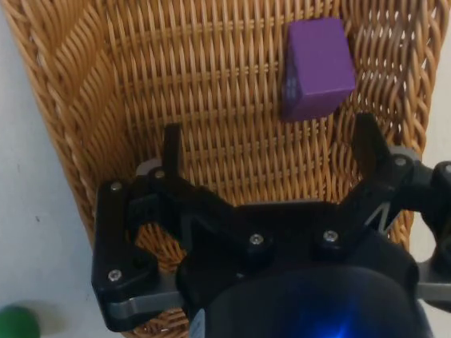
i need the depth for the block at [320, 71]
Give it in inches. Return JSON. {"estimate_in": 10.2}
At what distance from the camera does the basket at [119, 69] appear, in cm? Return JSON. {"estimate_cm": 27.0}
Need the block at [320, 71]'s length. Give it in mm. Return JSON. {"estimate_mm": 56}
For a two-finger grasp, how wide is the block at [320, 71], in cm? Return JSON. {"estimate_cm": 3.6}
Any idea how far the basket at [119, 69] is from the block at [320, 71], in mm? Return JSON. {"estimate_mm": 109}
